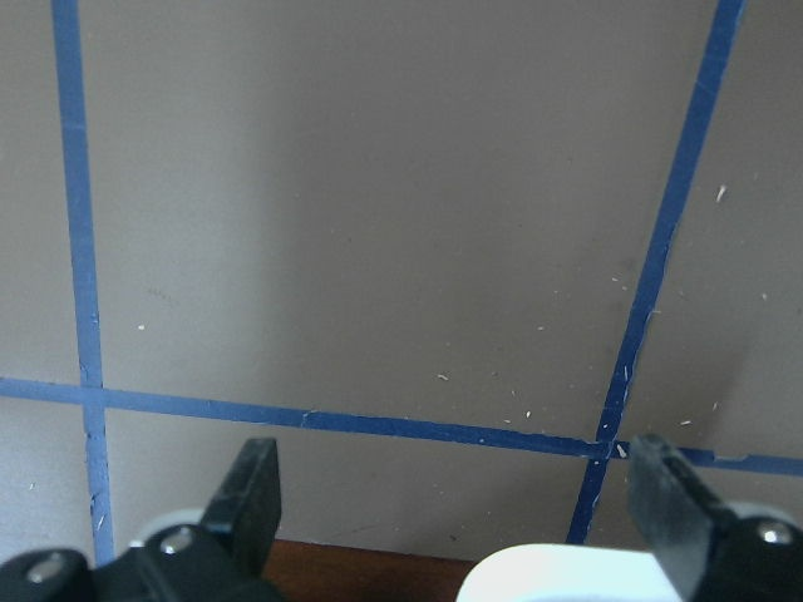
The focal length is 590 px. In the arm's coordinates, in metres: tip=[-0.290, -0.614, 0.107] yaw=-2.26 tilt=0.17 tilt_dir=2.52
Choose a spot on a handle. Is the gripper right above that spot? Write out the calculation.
Handle: pixel (566, 578)
Spot straight below the gripper: (439, 303)
Error right in the image ≈ 0.023 m
Error up in the image ≈ -0.014 m
Image right, in the arm's axes = (cos(yaw), sin(yaw)) = (cos(-2.26), sin(-2.26)) = (-0.636, -0.772)
Image up, in the arm's axes = (-sin(yaw), cos(yaw)) = (0.772, -0.636)
Move = error right · image right + error up · image up = 0.023 · (-0.636, -0.772) + (-0.014) · (0.772, -0.636) = (-0.025, -0.009) m
New position = tip + move = (-0.290, -0.614) + (-0.025, -0.009) = (-0.315, -0.623) m
Length of the move = √((-0.025)² + (-0.009)²) = 0.027 m
Lined up (within 0.02 m)? 0.027 ≥ 0.02, so no
